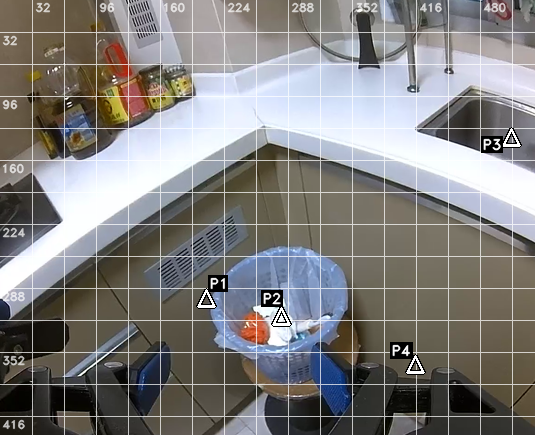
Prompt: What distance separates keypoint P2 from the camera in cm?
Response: 65.5

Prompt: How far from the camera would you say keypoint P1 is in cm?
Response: 68.5

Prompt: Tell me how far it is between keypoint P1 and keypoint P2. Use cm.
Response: 15.8

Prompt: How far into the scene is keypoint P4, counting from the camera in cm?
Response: 65.0

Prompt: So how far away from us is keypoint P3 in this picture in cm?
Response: 65.8

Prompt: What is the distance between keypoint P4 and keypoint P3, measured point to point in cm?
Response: 57.1

